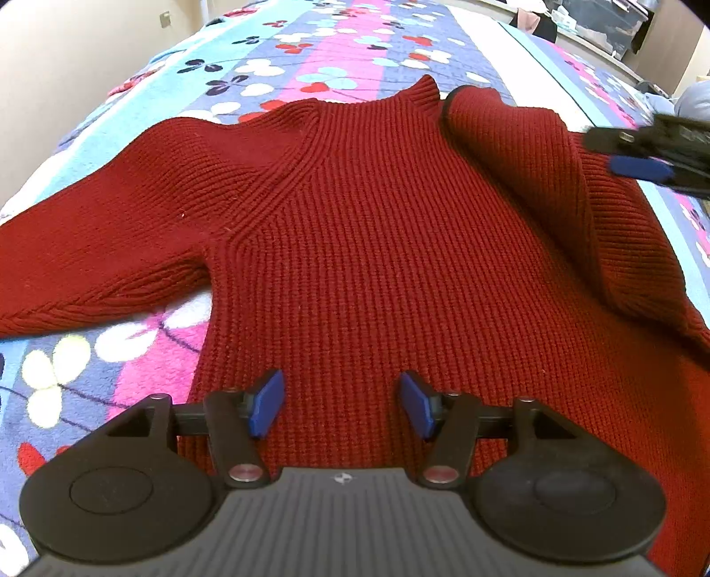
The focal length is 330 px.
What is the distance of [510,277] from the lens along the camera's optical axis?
7.45 inches

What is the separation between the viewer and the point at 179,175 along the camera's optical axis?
0.20 m

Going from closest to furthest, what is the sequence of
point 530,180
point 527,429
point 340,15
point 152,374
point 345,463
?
1. point 527,429
2. point 345,463
3. point 152,374
4. point 530,180
5. point 340,15

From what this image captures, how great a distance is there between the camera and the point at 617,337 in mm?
172

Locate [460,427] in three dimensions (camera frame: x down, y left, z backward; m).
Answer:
(0.035, -0.031, -0.079)

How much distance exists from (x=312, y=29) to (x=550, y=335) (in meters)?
0.64

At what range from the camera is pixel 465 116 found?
0.23 metres

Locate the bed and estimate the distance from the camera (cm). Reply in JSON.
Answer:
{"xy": [147, 350], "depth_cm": 16.5}

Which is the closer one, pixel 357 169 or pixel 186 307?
pixel 186 307

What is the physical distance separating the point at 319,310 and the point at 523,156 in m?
0.18

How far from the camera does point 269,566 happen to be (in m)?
0.04

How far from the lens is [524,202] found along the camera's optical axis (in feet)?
0.71

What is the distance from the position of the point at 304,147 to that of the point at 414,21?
687 millimetres

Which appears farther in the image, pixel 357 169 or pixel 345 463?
pixel 357 169

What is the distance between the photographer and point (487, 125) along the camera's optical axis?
8.49 inches

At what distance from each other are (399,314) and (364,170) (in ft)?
0.38

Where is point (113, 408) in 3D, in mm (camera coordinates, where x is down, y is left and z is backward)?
(63, 130, -144)

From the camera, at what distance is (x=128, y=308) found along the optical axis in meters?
0.17

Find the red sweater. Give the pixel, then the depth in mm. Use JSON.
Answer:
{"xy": [377, 248], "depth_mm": 194}
